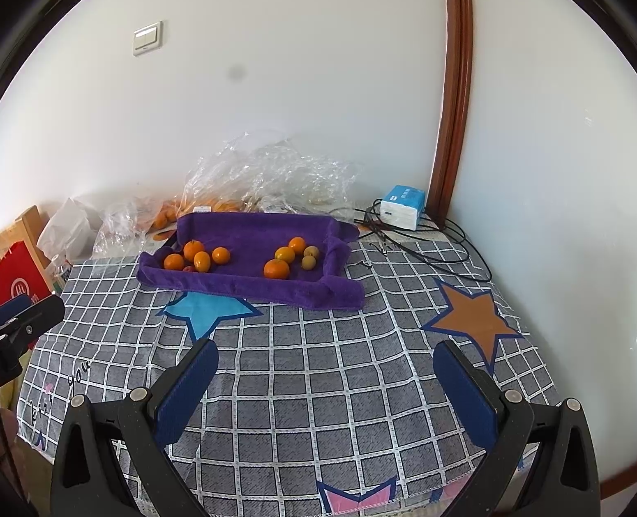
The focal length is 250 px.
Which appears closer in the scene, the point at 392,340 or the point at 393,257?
the point at 392,340

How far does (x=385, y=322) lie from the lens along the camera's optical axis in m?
0.34

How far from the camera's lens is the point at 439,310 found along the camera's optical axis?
35.8cm

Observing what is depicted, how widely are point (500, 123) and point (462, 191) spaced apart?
9.10 inches

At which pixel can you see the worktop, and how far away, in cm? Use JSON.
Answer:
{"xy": [321, 378], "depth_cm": 27.6}

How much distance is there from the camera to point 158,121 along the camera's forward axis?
496mm

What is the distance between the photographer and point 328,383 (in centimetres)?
27.0

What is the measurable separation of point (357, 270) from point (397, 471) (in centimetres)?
32.0

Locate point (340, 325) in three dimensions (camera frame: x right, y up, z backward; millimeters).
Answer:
(30, -92, -341)

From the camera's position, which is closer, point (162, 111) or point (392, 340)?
point (392, 340)

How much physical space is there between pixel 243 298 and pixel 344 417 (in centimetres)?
23.2

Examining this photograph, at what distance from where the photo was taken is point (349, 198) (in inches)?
23.57

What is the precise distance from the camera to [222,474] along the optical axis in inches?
6.81

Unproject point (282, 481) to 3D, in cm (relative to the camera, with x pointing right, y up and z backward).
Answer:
(-3.8, -22.0, -17.7)

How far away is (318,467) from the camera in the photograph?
0.19 m

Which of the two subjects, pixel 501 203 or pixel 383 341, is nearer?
pixel 383 341

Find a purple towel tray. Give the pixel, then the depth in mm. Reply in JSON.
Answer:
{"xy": [255, 284], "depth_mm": 364}

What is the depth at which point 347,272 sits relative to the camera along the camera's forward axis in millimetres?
431

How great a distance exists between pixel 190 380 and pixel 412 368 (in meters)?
0.26

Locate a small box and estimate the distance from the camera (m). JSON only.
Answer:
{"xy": [403, 205], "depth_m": 0.537}
